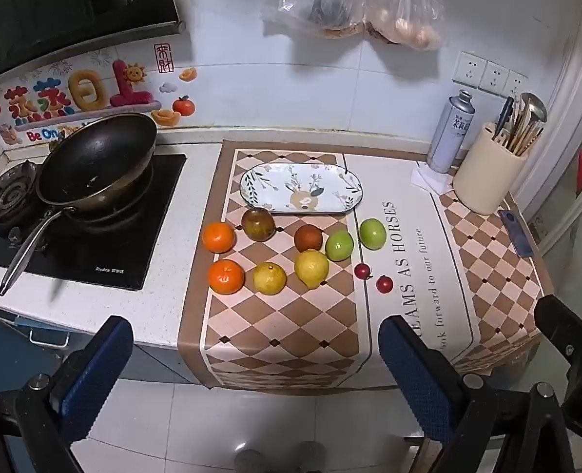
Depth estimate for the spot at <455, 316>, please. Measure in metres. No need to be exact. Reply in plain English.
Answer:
Seen from the camera, the spot at <455, 316> lies at a depth of 0.51 metres.
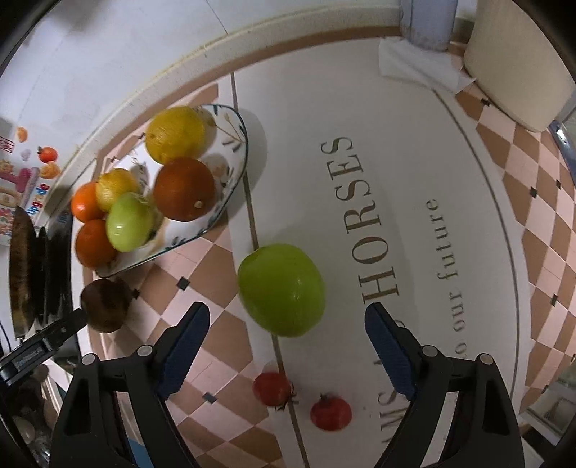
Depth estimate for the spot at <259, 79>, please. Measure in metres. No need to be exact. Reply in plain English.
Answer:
Seen from the camera, the spot at <259, 79> lies at a depth of 0.21 metres.
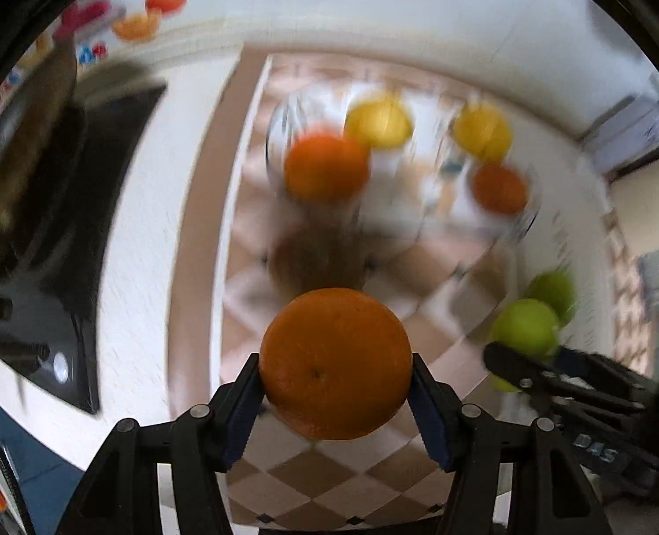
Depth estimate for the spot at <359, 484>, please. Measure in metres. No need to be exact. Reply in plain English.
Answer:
Seen from the camera, the spot at <359, 484> lies at a depth of 0.17 metres.
